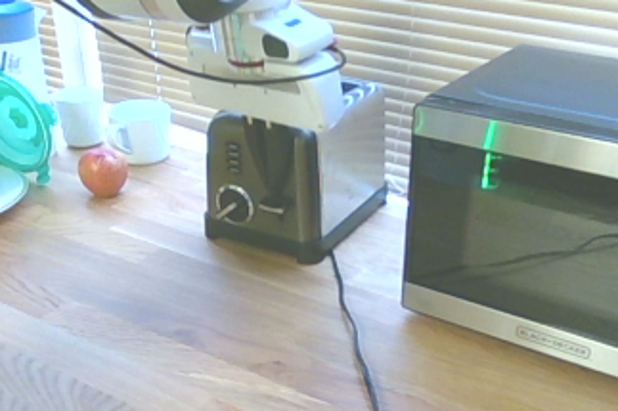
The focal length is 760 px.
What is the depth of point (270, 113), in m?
0.82
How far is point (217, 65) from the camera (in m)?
0.84
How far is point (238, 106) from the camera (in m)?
0.85
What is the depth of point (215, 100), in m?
0.87
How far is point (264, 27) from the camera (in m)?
0.75
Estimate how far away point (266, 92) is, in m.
0.81
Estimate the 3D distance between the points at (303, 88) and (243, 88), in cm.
8.4
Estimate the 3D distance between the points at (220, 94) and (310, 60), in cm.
14.3
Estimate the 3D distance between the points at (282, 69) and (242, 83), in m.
0.08
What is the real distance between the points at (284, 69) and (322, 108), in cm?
5.4
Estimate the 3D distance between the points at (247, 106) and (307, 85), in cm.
10.0
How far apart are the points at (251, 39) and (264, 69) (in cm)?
4.5
